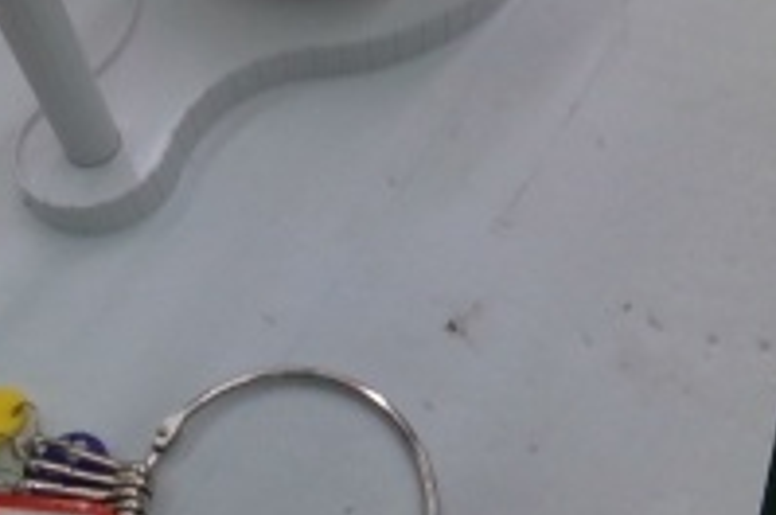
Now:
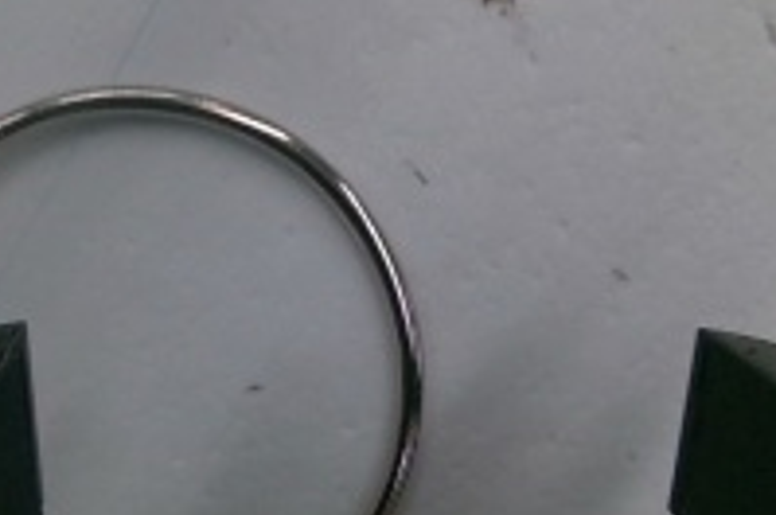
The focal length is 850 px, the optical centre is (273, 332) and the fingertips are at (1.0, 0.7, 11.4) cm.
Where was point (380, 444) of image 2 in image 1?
out of view
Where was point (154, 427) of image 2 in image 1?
out of view
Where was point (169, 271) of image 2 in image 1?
[306, 453]
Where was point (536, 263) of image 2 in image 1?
[490, 445]
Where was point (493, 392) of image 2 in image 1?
[474, 508]
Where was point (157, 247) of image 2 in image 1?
[300, 441]
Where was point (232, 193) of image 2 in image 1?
[336, 416]
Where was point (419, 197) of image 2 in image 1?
[429, 415]
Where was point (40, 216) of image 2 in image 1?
[243, 427]
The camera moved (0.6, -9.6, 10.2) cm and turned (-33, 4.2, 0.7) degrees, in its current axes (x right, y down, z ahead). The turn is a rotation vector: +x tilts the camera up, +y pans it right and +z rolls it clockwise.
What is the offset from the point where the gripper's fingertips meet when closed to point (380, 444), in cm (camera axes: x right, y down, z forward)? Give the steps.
In image 1: out of view, so can't triangulate
Depth ≈ 12.4 cm
Right of the camera = (x - centre x) × depth / focal length = (380 - 273) × 12.4 / 850 = 1.6 cm
Down from the camera = (y - centre y) × depth / focal length = (444 - 332) × 12.4 / 850 = 1.6 cm
From the fingertips = (right, down, depth) - fingertips = (1.6, 1.6, 12.4) - (1.0, 0.7, 11.4) = (0.6, 0.9, 1.0) cm
Is that point where the fingertips would close? maybe
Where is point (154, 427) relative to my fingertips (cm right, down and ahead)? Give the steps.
In image 1: out of view, so can't triangulate
Depth ≈ 12.5 cm
Right of the camera = (x - centre x) × depth / focal length = (154 - 273) × 12.5 / 850 = -1.8 cm
Down from the camera = (y - centre y) × depth / focal length = (427 - 332) × 12.5 / 850 = 1.4 cm
From the fingertips = (right, down, depth) - fingertips = (-1.8, 1.4, 12.5) - (1.0, 0.7, 11.4) = (-2.8, 0.7, 1.1) cm
Is that point where the fingertips would close? maybe
